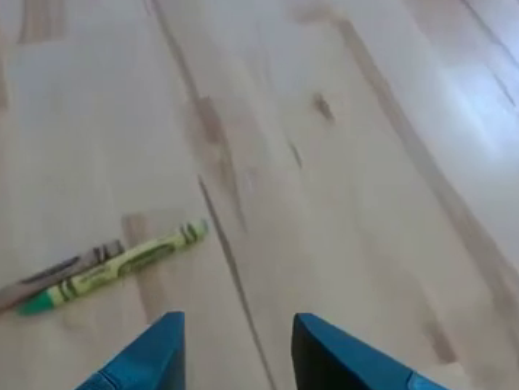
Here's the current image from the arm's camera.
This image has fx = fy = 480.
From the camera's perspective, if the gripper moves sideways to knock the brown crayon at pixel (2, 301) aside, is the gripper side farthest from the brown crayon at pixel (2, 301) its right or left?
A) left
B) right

B)

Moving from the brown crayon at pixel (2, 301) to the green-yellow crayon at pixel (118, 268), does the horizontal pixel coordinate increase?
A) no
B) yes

B)

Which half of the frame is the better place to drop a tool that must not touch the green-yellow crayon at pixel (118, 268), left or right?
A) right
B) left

A)

